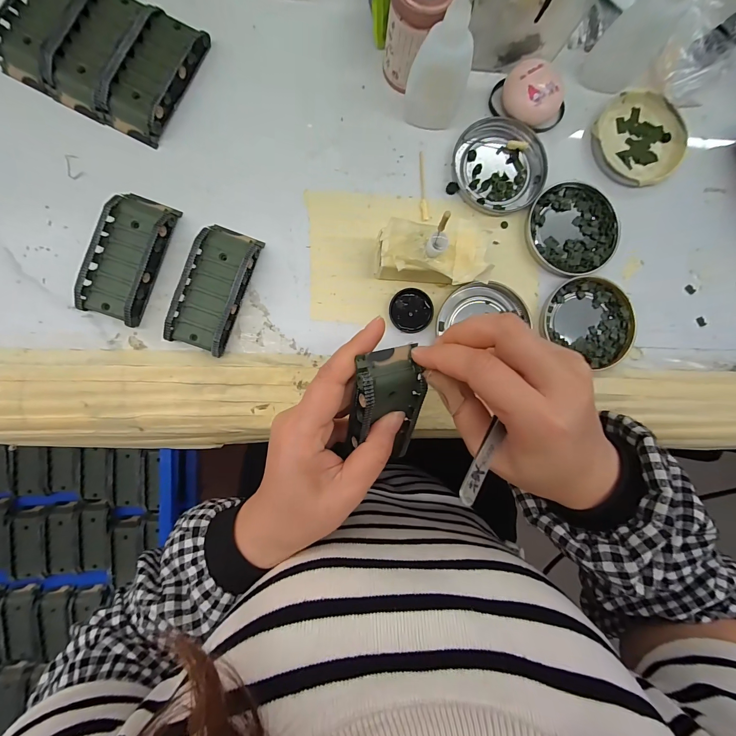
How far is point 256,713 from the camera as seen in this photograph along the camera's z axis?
0.133 metres

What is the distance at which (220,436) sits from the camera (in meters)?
0.267

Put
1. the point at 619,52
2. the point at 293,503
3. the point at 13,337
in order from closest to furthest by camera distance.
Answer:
the point at 293,503
the point at 13,337
the point at 619,52

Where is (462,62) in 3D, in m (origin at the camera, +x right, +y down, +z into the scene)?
(0.068, -0.218, 0.236)

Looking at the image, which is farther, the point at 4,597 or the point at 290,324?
the point at 4,597

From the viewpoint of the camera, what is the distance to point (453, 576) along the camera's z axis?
0.191 m

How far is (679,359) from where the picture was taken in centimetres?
29.4

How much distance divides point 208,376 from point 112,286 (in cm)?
9.9

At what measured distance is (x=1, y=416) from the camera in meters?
0.249

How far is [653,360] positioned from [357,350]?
0.276 metres

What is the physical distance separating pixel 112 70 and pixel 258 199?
0.136m

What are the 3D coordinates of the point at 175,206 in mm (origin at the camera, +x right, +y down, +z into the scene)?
(-155, -130, 266)

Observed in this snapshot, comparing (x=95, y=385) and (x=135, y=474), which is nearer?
(x=95, y=385)

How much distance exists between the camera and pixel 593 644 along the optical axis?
0.168 m

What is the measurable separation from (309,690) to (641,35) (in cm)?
51.2

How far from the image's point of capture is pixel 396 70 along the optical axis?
264mm

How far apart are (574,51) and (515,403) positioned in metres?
0.342

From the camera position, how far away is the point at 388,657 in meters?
0.160

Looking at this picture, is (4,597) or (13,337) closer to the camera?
(13,337)

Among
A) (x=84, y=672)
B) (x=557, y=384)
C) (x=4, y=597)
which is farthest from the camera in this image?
(x=4, y=597)

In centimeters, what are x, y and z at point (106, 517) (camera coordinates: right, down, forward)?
(-36.7, 21.0, 46.3)

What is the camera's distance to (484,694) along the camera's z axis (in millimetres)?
150

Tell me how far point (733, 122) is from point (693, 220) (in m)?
0.098
